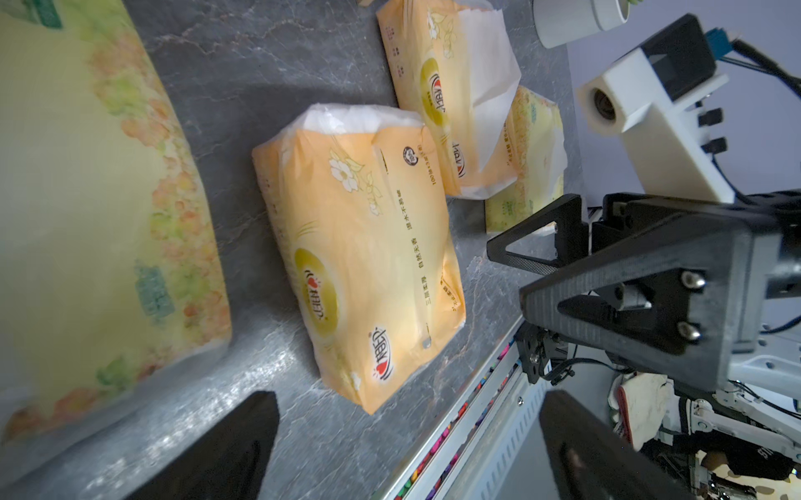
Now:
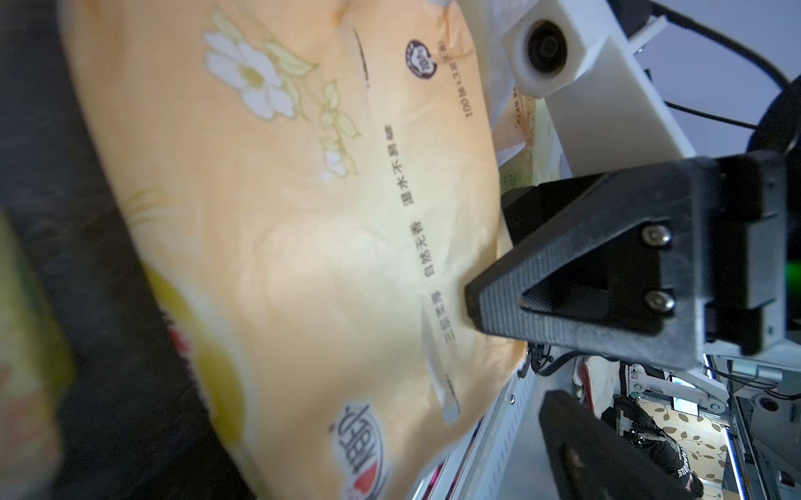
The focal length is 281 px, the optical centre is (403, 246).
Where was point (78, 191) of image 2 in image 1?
[227, 226]
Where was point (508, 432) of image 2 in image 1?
[516, 431]
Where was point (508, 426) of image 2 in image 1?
[516, 426]
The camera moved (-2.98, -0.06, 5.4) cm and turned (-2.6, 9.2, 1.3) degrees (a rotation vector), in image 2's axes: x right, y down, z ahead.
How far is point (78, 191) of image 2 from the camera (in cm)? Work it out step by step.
Same point in image 1: (227, 226)
Lens distortion: small
Corrected for the turn = (227, 226) rotated by (2.6, -9.2, -1.3) degrees = (155, 215)
Disparity in x = 155 - 78 = 77 px
Pixels from centre = 155 - 403 = -248 px
Depth = (focal length × move right - pixels from centre × move ahead) / disparity = (281 × (-2.98) - (-248) × 5.4) / 77 = (-837.38 - (-1339.2)) / 77 = 501.82 / 77 = 6.5 cm
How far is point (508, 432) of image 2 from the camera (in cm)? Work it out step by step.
Same point in image 1: (516, 431)
Lens distortion: small, but non-square pixels can throw off triangulation
Estimated depth ≈ 29.4 cm
